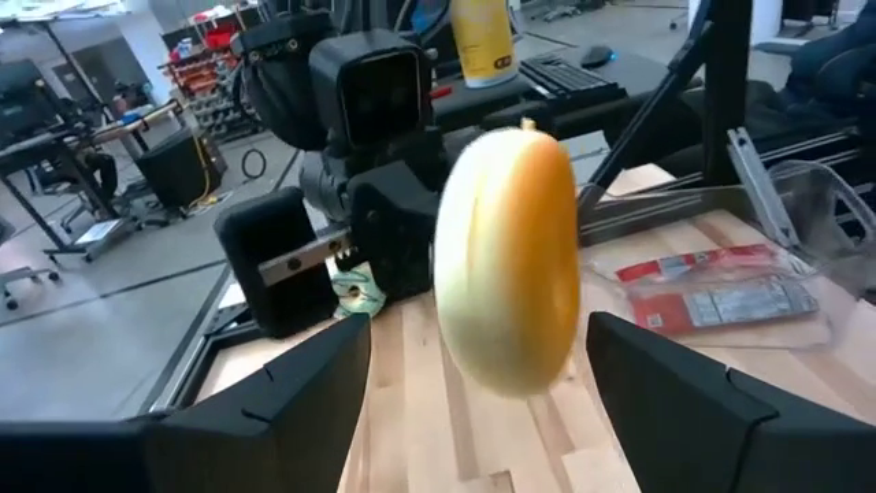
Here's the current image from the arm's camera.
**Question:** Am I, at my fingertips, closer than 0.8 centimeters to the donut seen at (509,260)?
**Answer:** No

